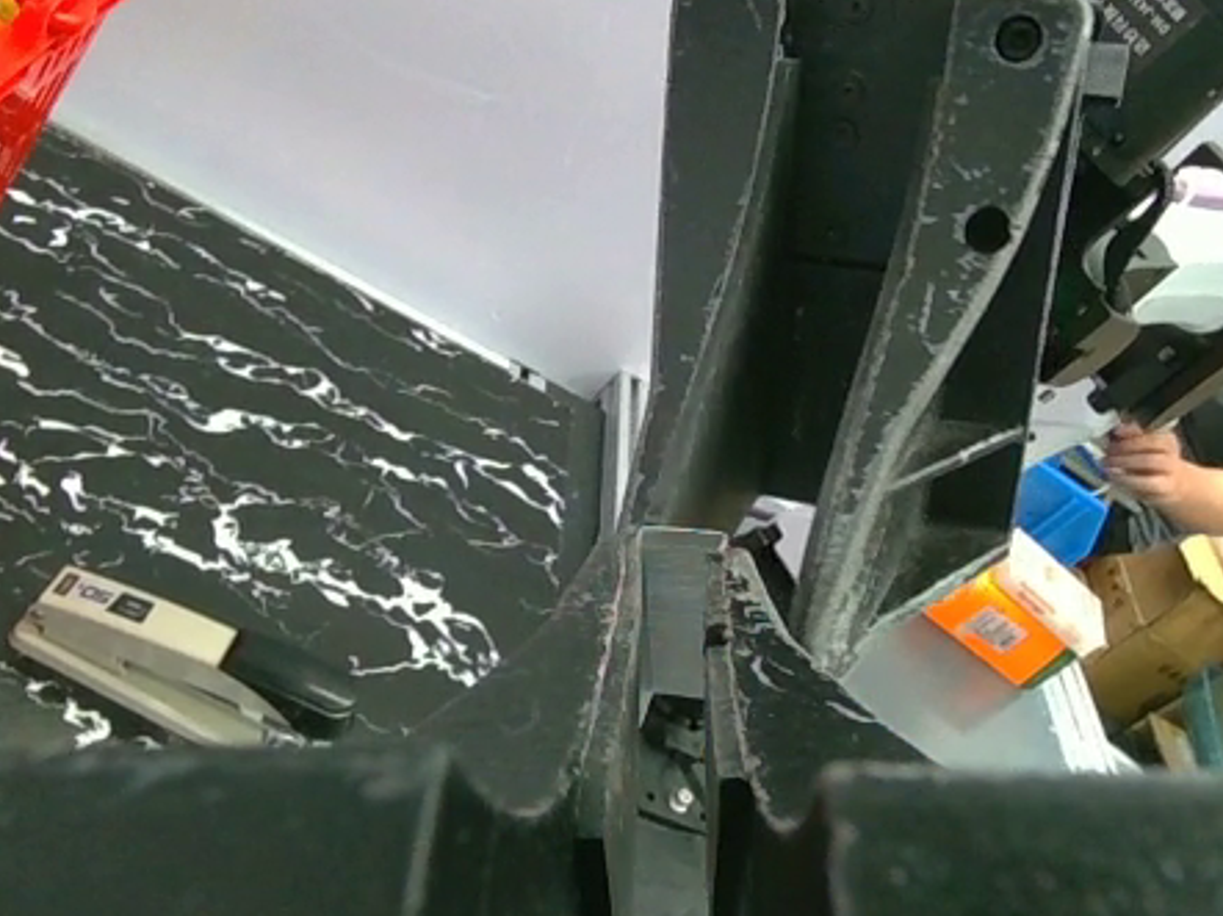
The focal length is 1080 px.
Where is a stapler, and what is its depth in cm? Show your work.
Location: (214, 684)
Endpoints: (26, 615), (341, 729)
Size in pixels = sqrt((341 - 26)**2 + (729 - 615)**2) = 335 px
True size ~ 14.9 cm
Depth = focal length * true size / size in pixels = 1080 * 14.9 / 335 = 48.0 cm
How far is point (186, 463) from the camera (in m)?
0.593
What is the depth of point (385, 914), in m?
0.036
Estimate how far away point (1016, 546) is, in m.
1.022
